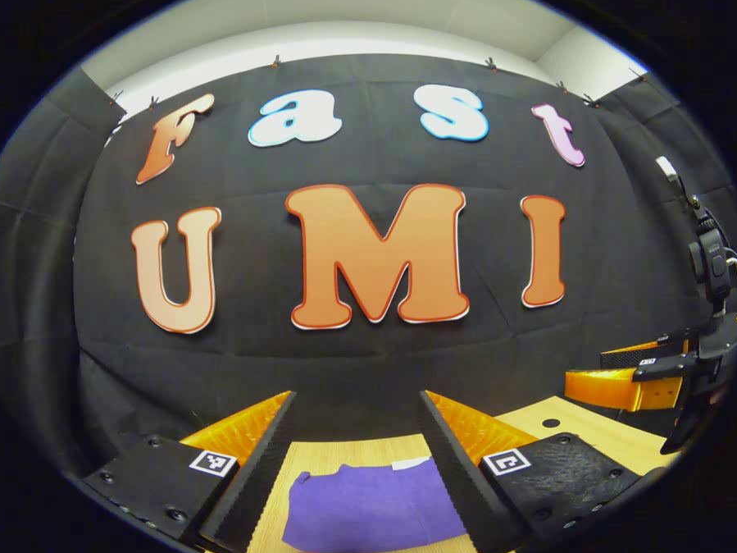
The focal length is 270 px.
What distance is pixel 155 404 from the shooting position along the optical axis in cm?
49.1

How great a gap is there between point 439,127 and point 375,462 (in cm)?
95.3

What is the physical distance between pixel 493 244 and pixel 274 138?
59.4 cm

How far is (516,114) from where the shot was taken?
579 mm

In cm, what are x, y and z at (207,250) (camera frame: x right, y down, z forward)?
(-36.3, -7.0, 51.4)

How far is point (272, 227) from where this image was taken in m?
0.524

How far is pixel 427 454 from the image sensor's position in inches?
19.41

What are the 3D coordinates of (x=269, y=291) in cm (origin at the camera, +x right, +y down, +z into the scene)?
(-20.7, 3.5, 52.0)

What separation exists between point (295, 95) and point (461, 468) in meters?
0.828

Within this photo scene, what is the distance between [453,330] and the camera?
1.782 feet

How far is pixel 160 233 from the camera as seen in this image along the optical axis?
0.508 metres

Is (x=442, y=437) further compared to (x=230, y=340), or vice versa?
(x=230, y=340)

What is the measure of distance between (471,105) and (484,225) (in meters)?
0.435

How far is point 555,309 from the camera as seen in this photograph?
0.560 m

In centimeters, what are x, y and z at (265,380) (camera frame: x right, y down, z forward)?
(-23.2, 26.5, 51.7)

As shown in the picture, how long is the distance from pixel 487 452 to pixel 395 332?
47.3cm

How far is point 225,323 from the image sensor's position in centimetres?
51.3

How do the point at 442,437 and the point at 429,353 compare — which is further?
the point at 429,353

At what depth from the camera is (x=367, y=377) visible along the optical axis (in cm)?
53.3

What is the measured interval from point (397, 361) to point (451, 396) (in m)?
0.186
